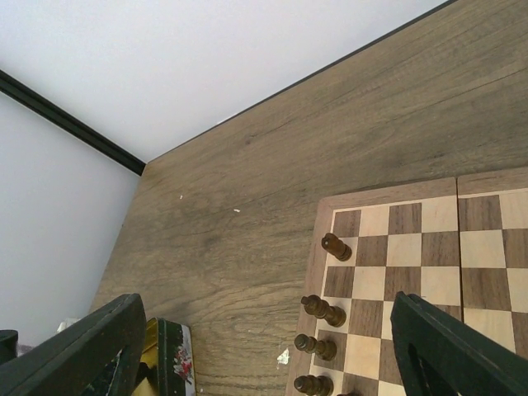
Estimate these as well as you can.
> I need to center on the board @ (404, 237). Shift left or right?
The board @ (404, 237)? right.
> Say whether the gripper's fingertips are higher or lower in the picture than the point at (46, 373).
In the picture, the gripper's fingertips appear higher than the point at (46, 373).
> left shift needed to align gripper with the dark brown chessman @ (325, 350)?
No.
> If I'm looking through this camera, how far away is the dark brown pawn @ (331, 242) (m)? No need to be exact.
Roughly 0.30 meters from the viewpoint.
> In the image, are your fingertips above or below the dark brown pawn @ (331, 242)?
The fingertips appear below the dark brown pawn @ (331, 242) in the image.
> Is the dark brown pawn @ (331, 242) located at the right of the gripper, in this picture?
Yes.
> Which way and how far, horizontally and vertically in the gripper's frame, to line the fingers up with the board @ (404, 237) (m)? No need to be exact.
The alignment correction needed for the board @ (404, 237) in the tool frame is 0.13 meters to the right and 0.08 meters down.
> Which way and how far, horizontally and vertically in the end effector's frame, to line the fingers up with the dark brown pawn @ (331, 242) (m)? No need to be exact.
Go 0.06 meters to the right and 0.09 meters down.
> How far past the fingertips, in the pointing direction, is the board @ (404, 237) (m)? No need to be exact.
The board @ (404, 237) is 0.18 meters ahead.
